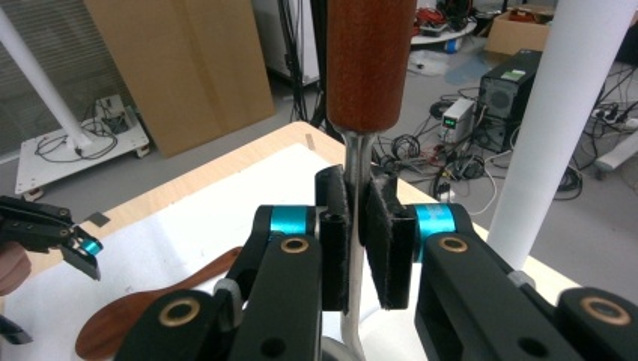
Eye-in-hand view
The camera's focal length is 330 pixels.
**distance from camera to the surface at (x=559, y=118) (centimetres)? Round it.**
Estimated at 11 cm.

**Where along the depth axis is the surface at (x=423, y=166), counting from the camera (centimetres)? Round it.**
I'd estimate 157 cm.

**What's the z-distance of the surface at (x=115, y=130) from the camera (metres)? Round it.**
The surface at (x=115, y=130) sits about 1.99 m away.

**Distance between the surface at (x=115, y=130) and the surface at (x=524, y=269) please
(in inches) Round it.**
About 88 in apart.

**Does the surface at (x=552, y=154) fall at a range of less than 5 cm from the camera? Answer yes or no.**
no

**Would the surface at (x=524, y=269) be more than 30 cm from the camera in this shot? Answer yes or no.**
yes

